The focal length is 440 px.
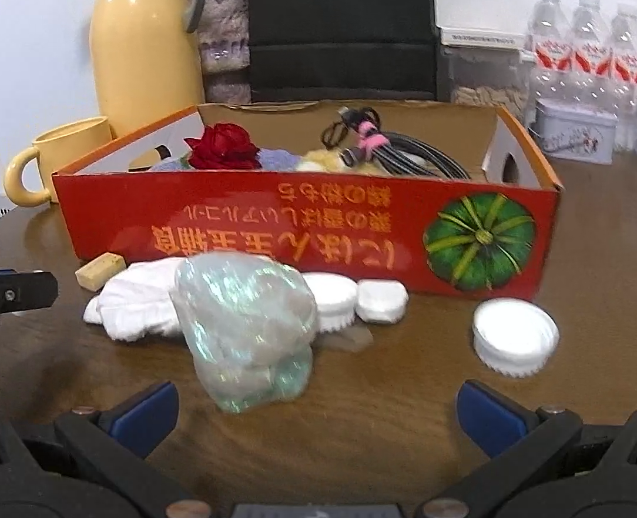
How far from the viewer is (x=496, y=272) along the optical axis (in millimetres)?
226

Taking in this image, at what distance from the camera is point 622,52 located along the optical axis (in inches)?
18.12

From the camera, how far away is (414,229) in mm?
227

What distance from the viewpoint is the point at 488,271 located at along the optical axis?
0.228 m

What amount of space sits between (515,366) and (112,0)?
54.5 centimetres

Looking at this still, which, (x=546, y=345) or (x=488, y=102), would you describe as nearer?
(x=546, y=345)

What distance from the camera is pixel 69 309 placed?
25.4 centimetres

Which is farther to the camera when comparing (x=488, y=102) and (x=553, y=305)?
(x=488, y=102)

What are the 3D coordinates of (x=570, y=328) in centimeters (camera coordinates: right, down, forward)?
(13.9, 3.7, 21.1)

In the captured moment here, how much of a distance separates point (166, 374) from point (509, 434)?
163mm

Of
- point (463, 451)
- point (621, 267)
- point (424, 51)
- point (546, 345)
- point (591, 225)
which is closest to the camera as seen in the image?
point (463, 451)

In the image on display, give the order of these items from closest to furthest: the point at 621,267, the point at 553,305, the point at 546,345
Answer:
the point at 546,345 → the point at 553,305 → the point at 621,267

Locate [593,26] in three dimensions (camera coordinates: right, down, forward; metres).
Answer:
(0.392, -0.338, 0.474)

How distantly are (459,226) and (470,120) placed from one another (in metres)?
0.227

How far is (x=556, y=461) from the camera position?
7.0 cm

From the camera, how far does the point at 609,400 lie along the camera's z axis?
0.165 metres

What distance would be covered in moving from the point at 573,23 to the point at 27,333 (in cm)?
72.3

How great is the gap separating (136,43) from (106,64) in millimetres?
47

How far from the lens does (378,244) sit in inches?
9.35

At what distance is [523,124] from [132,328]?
51.2 cm

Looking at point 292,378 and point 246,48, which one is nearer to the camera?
point 292,378

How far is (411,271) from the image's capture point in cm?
24.1

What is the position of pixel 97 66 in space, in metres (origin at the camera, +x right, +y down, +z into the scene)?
(-0.271, -0.240, 0.456)
